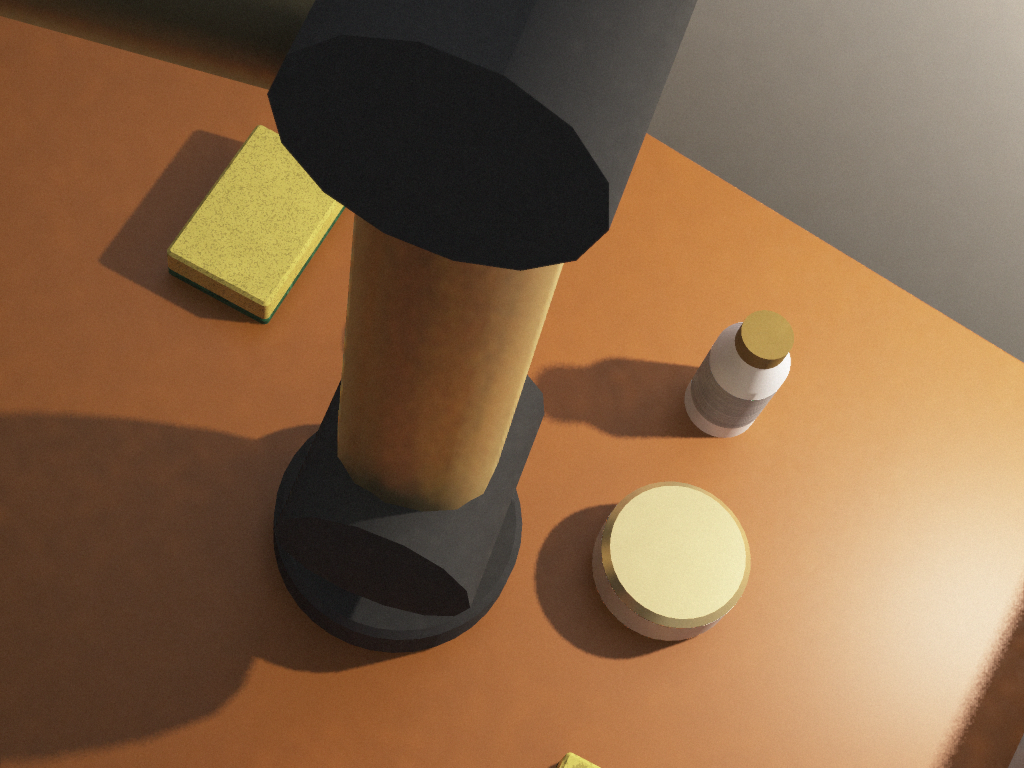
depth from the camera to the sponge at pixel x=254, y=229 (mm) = 947
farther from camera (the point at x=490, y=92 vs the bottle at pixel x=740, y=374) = bottle at pixel x=740, y=374
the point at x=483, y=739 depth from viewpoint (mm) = 875
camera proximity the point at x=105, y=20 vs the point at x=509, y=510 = point at x=105, y=20
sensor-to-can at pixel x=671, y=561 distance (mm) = 895
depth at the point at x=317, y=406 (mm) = 938
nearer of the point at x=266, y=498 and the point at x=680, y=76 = point at x=266, y=498
